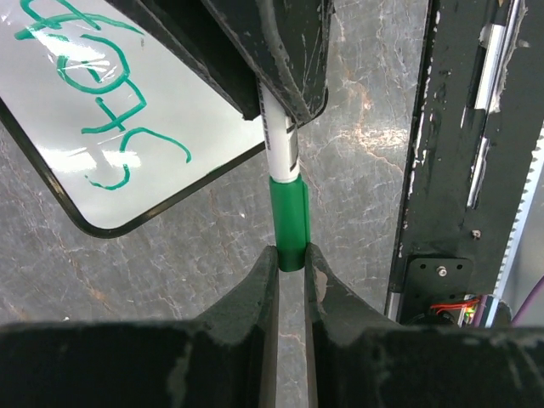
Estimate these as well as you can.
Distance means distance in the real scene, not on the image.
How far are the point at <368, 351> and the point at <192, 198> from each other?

35.3 cm

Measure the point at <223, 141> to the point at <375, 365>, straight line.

23.0 cm

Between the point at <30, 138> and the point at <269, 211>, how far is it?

22.4 cm

